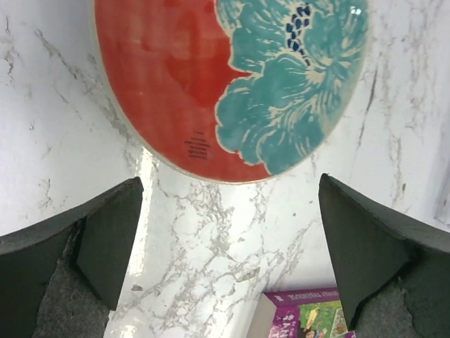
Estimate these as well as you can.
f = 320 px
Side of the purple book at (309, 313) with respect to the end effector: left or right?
Right
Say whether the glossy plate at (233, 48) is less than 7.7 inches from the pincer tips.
Yes
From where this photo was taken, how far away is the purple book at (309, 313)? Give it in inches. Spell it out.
Thirteen inches
